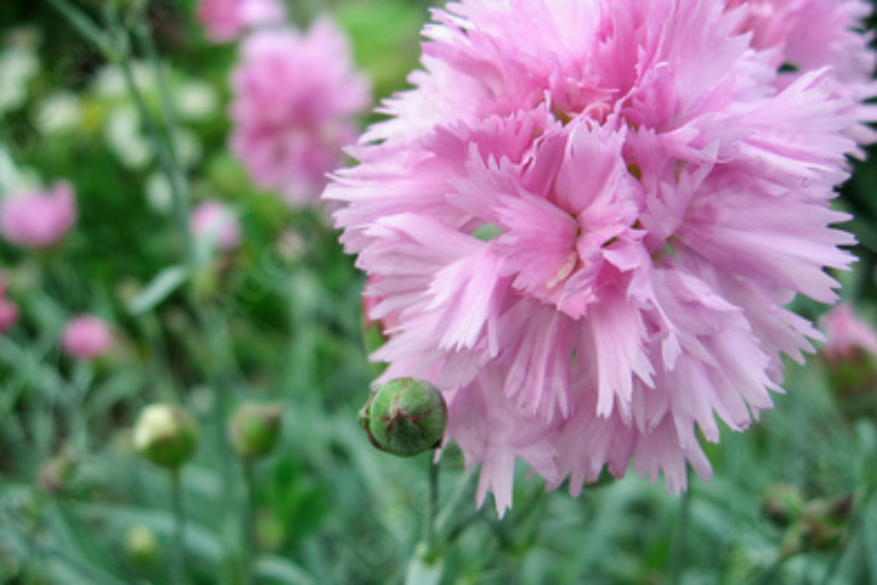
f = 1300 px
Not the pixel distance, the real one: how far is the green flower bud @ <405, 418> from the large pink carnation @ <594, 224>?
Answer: 2.7 centimeters
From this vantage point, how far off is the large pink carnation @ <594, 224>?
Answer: 12.6 centimeters
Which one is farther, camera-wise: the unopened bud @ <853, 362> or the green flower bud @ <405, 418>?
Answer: The unopened bud
